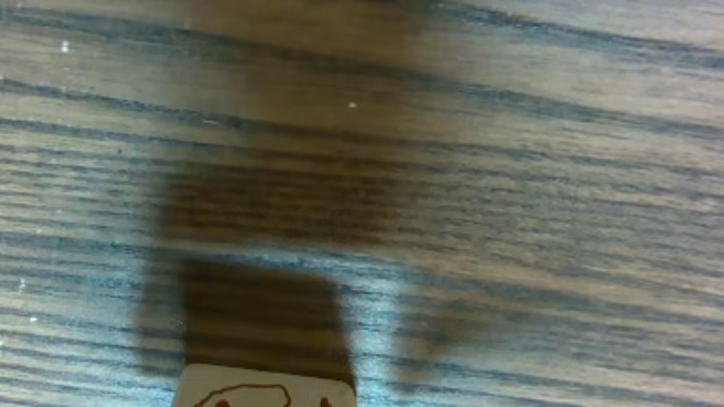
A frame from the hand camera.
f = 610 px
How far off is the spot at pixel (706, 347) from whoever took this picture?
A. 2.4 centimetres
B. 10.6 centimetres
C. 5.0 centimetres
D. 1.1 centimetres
B
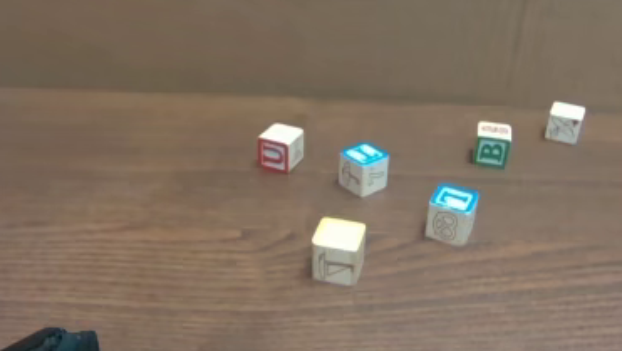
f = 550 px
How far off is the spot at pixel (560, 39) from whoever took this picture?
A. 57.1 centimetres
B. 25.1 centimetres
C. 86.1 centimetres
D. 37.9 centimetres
A
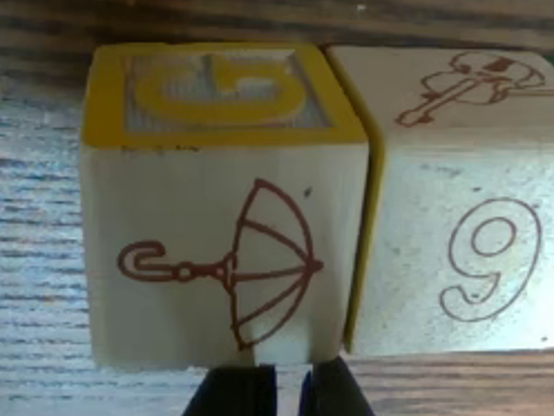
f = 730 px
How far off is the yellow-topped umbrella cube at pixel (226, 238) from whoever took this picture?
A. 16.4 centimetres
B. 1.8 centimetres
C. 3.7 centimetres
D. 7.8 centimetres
D
